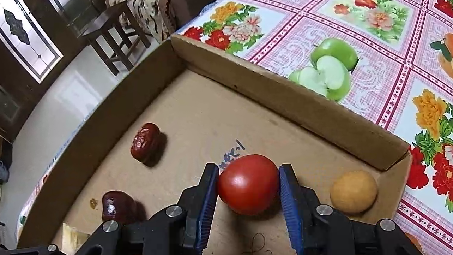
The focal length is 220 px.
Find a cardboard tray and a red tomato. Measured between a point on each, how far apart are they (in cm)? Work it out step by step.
Cardboard tray: pixel (271, 117), depth: about 15.8 cm
Red tomato: pixel (248, 185), depth: about 10.5 cm
Gap in the image plane: about 3.8 cm
Depth gap = 15.8 - 10.5 = 5.3 cm
Straight-line distance = sqrt(gap in the image plane^2 + depth gap^2) = sqrt(3.8^2 + 5.3^2) = 6.5 cm
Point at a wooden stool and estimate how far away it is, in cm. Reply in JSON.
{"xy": [109, 19], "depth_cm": 122.3}
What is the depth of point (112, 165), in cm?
15.9
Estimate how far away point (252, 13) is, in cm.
23.5
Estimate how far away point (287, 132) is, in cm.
14.9
